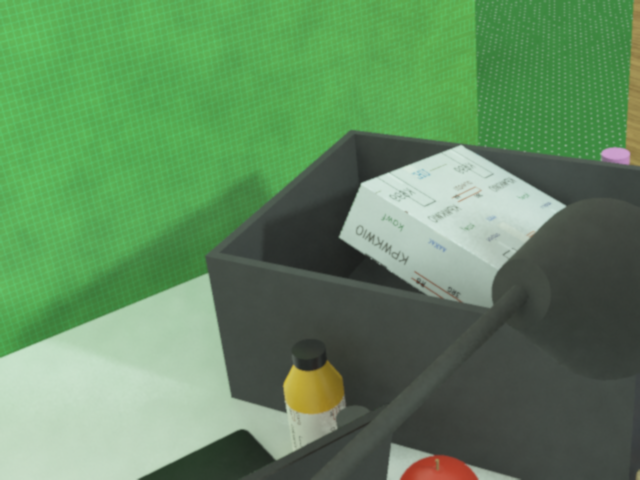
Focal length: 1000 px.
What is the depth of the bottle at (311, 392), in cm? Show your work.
Actual span: about 5.2 cm
Endpoints: (285, 397), (343, 388)
Span in pixels = sqrt((343 - 285)^2 + (397 - 388)^2) = 59 px
Distance from the camera = focal length * actual span / span in pixels = 1000 * 5.2 / 59 = 88.1 cm
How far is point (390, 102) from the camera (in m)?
1.376
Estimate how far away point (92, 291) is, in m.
1.226
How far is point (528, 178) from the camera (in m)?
1.065
